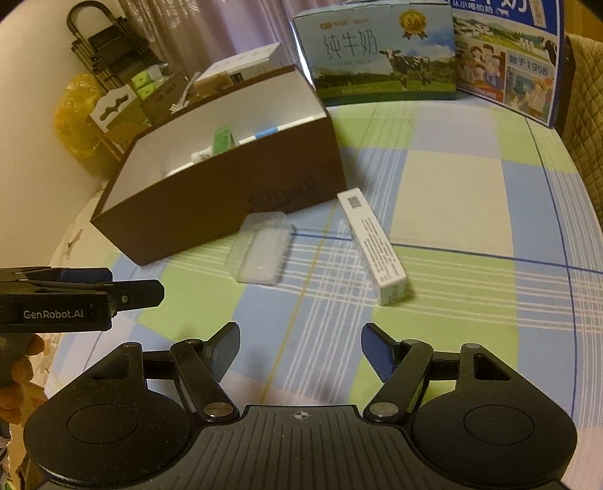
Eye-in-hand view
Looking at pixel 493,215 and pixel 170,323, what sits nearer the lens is pixel 493,215.
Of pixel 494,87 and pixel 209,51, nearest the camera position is pixel 494,87.
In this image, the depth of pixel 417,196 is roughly 32.4 cm.
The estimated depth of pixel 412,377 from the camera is 7.2 cm.
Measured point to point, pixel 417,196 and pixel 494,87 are 33.5 cm apart.
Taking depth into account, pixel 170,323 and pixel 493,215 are 41.8 cm apart.
